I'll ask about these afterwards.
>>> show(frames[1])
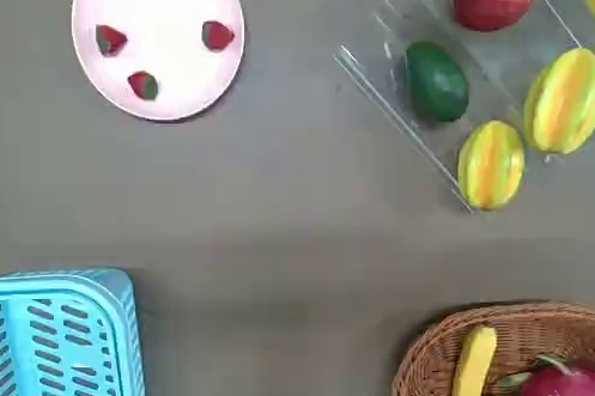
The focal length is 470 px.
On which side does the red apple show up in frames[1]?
Right
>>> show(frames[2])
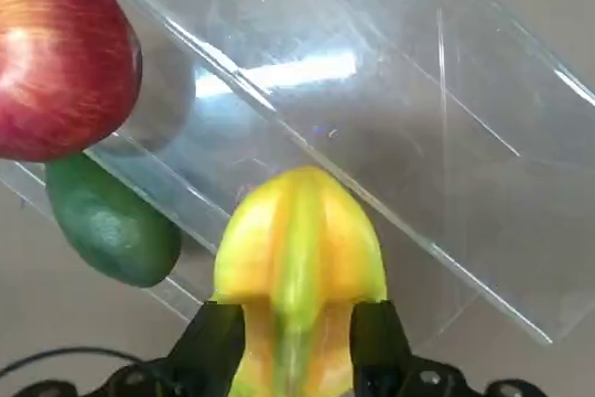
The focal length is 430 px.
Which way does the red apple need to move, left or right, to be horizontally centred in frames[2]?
Right
